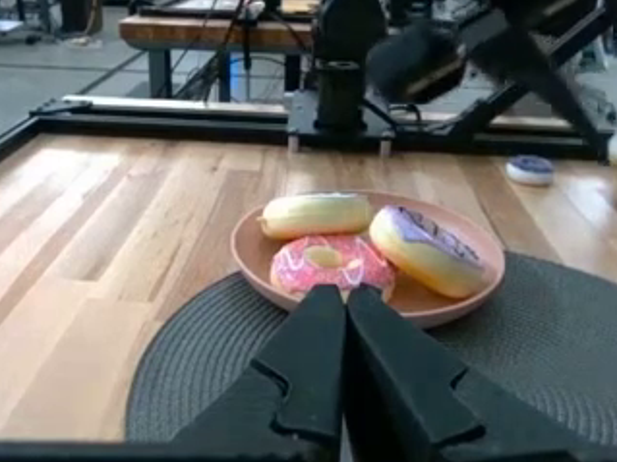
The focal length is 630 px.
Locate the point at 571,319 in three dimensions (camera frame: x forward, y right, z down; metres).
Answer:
(0.419, 0.174, 0.059)

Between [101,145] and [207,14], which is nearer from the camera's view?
[101,145]

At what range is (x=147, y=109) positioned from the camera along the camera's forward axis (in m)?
0.799

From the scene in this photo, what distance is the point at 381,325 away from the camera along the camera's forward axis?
0.289 ft

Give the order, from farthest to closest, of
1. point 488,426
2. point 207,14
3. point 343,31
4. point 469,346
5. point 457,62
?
point 207,14 > point 343,31 > point 469,346 > point 457,62 > point 488,426

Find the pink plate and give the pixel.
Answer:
(470, 302)

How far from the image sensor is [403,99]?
13.07 inches

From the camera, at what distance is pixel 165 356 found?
1.198 ft

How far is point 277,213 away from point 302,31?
1.179 meters

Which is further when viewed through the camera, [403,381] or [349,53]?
[349,53]

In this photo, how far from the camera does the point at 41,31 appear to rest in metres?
4.569

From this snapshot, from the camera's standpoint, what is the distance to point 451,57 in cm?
31.7

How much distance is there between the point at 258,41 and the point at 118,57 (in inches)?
112.90

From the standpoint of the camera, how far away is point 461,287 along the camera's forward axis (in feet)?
1.312

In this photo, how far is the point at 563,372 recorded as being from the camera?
0.366 meters

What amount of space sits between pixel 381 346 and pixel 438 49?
26.1cm

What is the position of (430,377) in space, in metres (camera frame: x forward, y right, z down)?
(0.072, 0.014, 0.017)

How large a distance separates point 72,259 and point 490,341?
30.6cm
